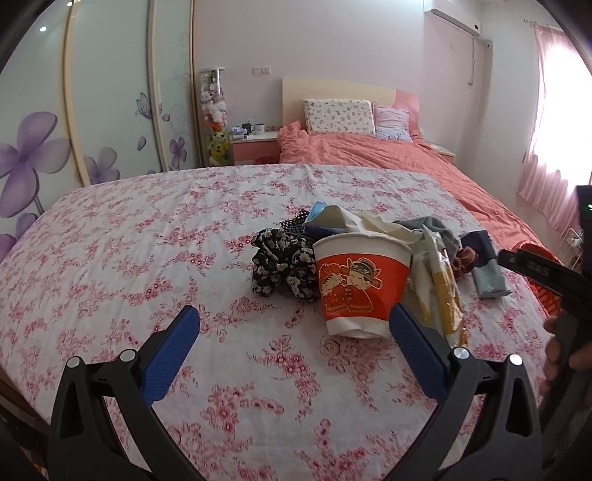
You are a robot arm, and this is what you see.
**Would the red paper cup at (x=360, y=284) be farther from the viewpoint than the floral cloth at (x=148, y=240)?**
No

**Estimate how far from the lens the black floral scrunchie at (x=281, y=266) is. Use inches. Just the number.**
8.0

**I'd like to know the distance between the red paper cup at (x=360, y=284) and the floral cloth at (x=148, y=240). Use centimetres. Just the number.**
28.9

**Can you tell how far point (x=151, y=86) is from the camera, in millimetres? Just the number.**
1029

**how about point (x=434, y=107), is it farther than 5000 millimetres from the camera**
No

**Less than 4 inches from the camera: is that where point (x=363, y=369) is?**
No

